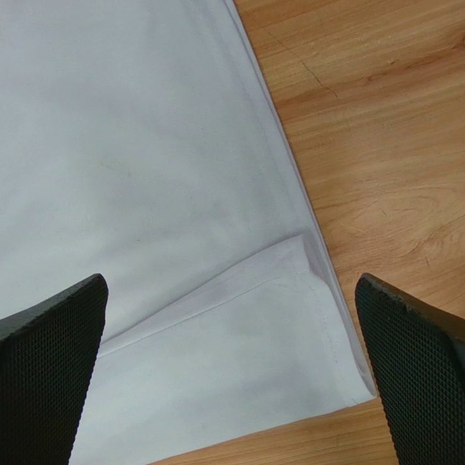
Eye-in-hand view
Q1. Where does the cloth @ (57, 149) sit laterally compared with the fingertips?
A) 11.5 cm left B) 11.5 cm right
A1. A) 11.5 cm left

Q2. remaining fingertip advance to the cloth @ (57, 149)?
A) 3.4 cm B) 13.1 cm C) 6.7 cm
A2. B) 13.1 cm

